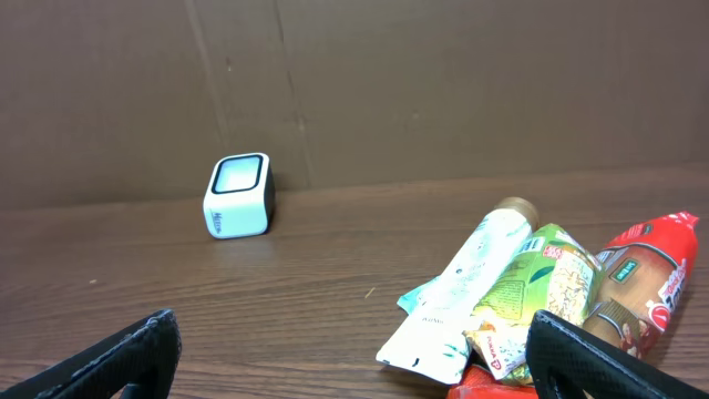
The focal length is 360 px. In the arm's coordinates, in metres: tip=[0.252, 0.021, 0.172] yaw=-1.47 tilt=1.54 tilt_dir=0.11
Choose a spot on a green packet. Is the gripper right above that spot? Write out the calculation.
Green packet: pixel (550, 278)
Spot straight below the gripper: below the image
Offset right in the image: about 0.126 m
Offset up in the image: about 0.132 m
Image right, in the arm's axes = (cos(yaw), sin(yaw)) = (cos(-1.47), sin(-1.47)) = (0.101, -0.995)
Image up, in the arm's axes = (-sin(yaw), cos(yaw)) = (0.995, 0.101)
Move = offset right * image right + offset up * image up = 0.126 * (0.101, -0.995) + 0.132 * (0.995, 0.101) = (0.144, -0.112) m
Target = tip + move = (0.252, 0.021) + (0.144, -0.112) = (0.396, -0.091) m
Distance to move = sqrt(0.144^2 + (-0.112)^2) = 0.182 m
Lined up (within 0.02 m)? 0.182 >= 0.02, so no
